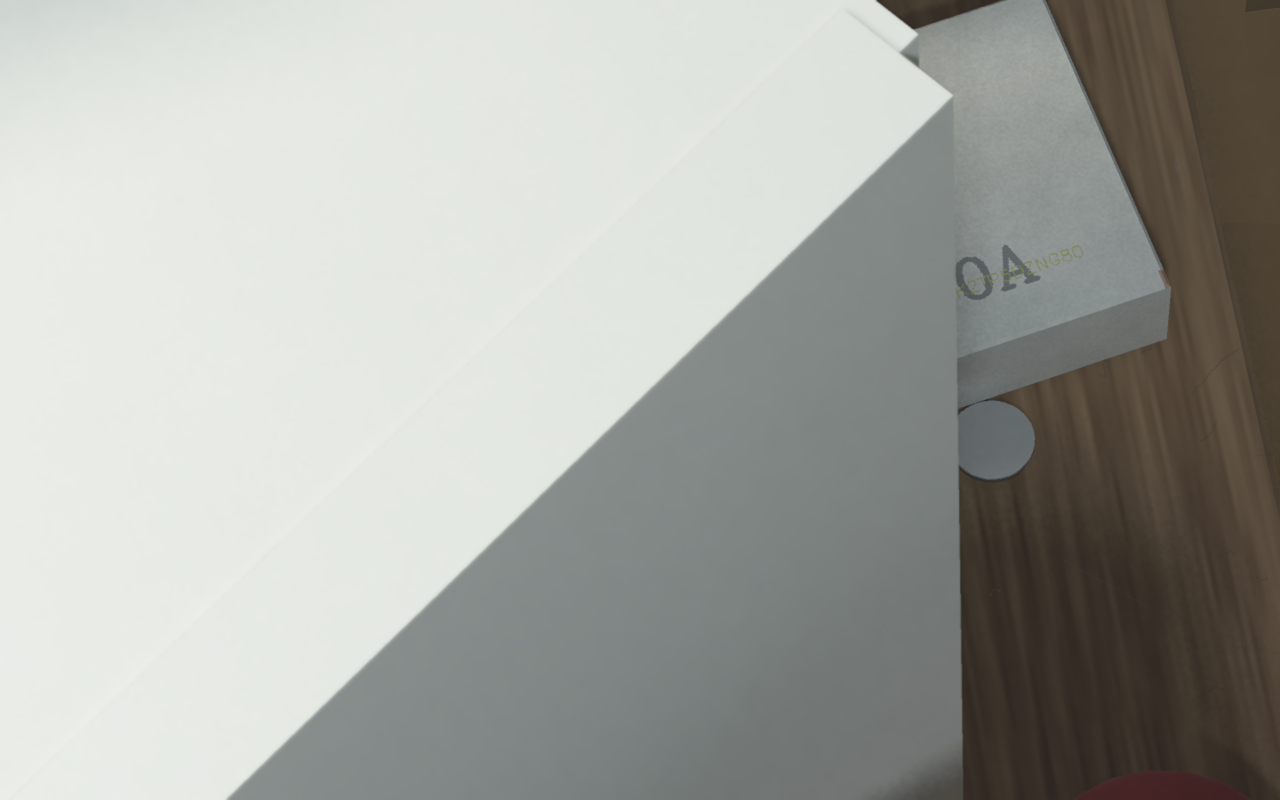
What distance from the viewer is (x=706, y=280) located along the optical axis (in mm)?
481

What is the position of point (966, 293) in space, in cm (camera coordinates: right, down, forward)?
(7.2, -2.3, 94.0)

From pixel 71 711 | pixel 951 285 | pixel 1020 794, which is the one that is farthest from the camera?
pixel 1020 794

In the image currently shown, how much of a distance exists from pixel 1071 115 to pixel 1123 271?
0.041 m

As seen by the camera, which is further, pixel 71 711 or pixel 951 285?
pixel 951 285

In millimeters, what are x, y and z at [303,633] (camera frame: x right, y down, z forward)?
(-37, 25, 467)

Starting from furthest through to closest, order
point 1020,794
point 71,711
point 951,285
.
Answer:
1. point 1020,794
2. point 951,285
3. point 71,711

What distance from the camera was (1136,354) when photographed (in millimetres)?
962

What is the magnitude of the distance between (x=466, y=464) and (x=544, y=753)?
0.218 ft

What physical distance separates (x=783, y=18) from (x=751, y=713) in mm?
124

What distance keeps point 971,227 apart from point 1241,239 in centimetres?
85.4

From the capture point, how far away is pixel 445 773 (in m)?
0.506

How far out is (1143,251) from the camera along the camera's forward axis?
0.942 metres

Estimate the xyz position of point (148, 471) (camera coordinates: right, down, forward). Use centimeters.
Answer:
(-5.5, 0.8, 47.7)

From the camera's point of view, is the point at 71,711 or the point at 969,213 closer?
the point at 71,711

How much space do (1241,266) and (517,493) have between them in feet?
4.372

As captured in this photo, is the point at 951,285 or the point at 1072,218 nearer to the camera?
the point at 951,285

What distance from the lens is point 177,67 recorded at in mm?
499

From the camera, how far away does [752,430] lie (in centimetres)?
51.1

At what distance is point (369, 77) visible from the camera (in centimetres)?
49.6

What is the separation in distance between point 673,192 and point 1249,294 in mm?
1308

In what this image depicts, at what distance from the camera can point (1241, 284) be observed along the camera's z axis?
1.773 meters

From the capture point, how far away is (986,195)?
950 mm
